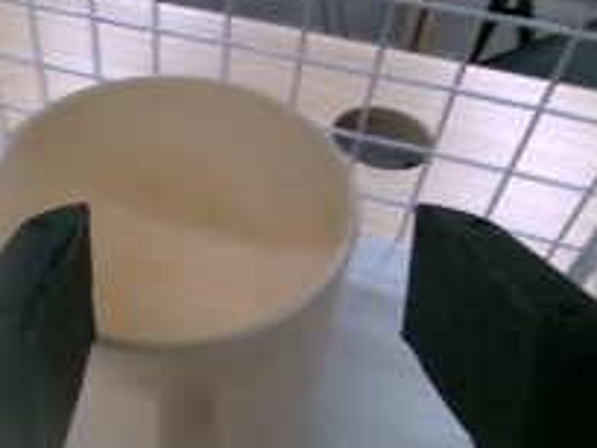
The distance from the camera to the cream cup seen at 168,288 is 199 millimeters.
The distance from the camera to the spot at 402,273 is 248 millimeters.
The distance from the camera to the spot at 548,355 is 74 millimeters.
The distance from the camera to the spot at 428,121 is 340 millimeters.
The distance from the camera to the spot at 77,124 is 157 millimeters.
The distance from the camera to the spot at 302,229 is 171 millimeters.
